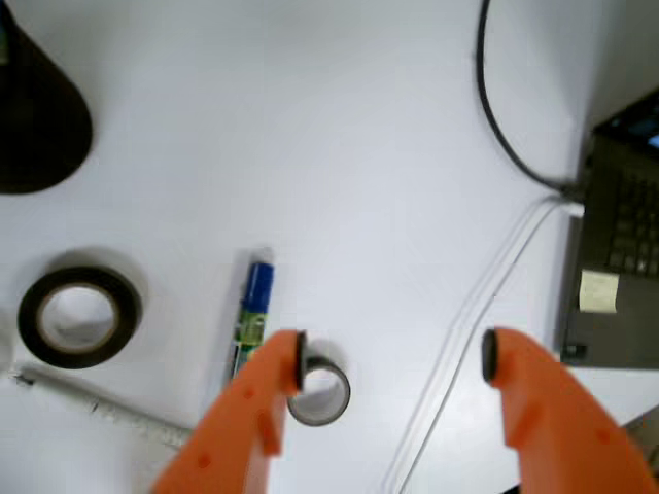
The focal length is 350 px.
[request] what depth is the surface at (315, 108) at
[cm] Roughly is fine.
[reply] I'd estimate 28 centimetres.
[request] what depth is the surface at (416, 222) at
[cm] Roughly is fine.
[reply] I'd estimate 30 centimetres.
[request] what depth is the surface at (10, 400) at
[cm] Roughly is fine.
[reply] I'd estimate 21 centimetres.
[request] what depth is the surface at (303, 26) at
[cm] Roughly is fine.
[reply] I'd estimate 27 centimetres.
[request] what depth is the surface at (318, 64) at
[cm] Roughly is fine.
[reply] I'd estimate 28 centimetres.
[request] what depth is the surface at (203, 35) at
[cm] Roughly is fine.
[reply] I'd estimate 25 centimetres.
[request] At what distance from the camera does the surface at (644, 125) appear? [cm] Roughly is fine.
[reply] Estimated at 32 centimetres.
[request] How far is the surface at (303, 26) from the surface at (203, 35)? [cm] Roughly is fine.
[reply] They're about 8 centimetres apart.
